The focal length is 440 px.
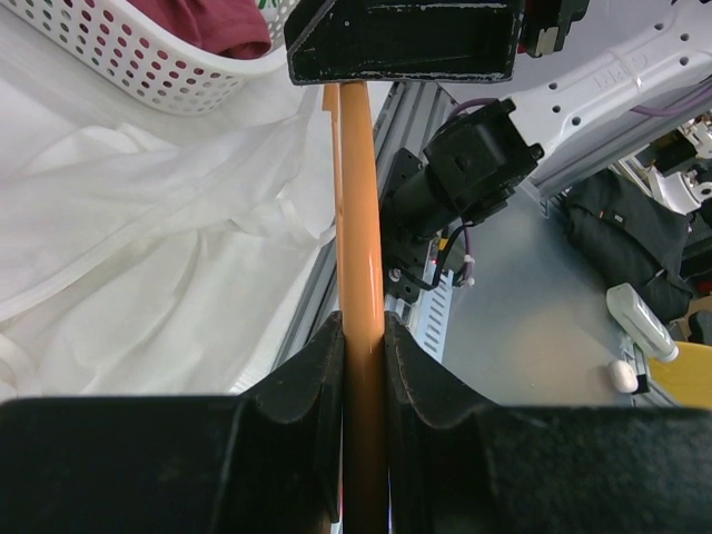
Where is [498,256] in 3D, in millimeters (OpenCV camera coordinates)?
(182, -15, 575)

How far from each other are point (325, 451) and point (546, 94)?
37.8cm

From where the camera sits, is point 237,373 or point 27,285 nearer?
point 27,285

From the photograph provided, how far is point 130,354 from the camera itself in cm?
24.5

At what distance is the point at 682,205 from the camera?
1.166 metres

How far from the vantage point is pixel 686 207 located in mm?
1164

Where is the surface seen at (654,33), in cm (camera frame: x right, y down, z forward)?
(24.8, -19.8, 36.4)

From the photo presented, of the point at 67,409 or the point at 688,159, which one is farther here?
the point at 688,159

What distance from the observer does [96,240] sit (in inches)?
9.27

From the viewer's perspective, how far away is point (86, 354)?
8.60 inches

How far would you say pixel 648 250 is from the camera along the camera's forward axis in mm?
706

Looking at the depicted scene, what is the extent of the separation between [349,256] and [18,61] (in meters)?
0.307

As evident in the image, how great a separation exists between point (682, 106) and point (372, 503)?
27.98 inches

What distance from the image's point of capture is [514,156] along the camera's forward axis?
0.357 m

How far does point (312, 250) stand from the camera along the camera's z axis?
1.253 feet

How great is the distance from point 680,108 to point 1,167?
0.748 m

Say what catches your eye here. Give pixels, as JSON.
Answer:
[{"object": "hanger", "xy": [356, 200]}]
